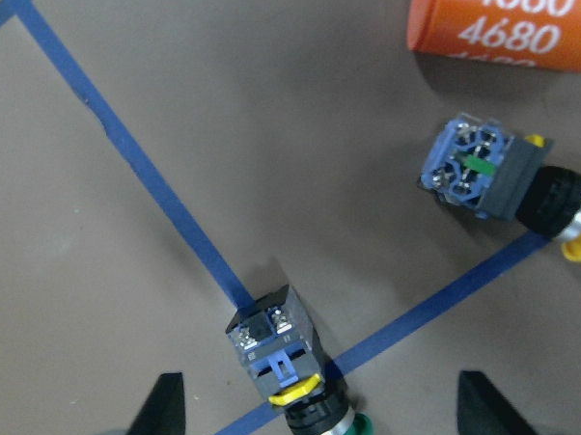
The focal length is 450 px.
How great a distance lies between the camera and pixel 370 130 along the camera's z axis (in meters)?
0.208

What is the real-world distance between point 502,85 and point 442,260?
0.085 m

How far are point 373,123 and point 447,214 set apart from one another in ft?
0.180

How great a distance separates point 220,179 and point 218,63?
0.055 m

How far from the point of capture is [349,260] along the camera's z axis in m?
0.214

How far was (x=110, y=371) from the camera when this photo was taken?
0.762ft

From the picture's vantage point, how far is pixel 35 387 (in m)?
0.237

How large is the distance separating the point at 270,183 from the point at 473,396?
12.5cm

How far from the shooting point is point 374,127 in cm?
20.8

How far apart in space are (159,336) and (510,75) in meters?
0.209

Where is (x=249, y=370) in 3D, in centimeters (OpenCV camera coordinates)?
(-1.7, 6.5, 19.0)

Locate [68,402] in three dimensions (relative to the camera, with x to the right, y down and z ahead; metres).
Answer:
(-0.118, 0.098, 0.236)

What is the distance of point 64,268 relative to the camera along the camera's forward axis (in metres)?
0.228

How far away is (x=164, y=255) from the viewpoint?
223 mm

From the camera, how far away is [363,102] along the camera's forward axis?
0.207 m

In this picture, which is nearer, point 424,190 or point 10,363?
point 424,190

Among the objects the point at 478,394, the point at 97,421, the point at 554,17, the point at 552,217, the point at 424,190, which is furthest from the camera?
the point at 97,421

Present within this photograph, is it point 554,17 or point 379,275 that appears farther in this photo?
point 379,275

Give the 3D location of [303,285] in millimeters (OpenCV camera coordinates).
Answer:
(6, 33, 218)

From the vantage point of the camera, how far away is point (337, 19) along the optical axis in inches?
8.03

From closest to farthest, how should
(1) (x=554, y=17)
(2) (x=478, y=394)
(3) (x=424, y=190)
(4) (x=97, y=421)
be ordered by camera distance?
(2) (x=478, y=394) < (1) (x=554, y=17) < (3) (x=424, y=190) < (4) (x=97, y=421)

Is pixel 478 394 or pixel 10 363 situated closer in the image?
pixel 478 394
